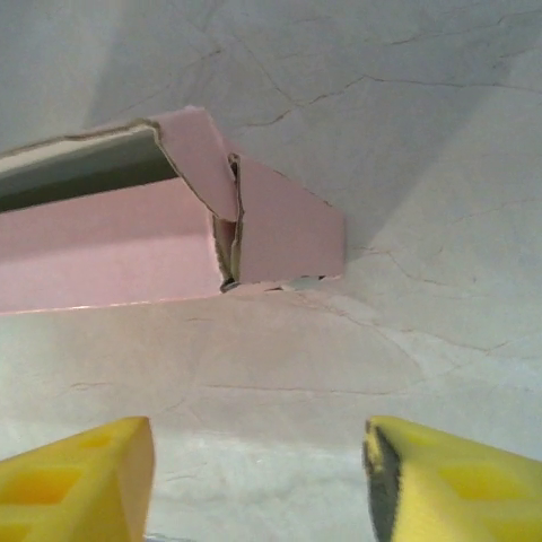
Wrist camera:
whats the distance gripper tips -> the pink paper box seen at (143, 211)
5.9 centimeters
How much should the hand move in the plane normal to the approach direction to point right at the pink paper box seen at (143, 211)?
2.7 centimeters to the left, 3.8 centimeters up
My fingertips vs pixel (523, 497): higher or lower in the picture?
higher
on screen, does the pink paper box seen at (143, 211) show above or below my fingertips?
above
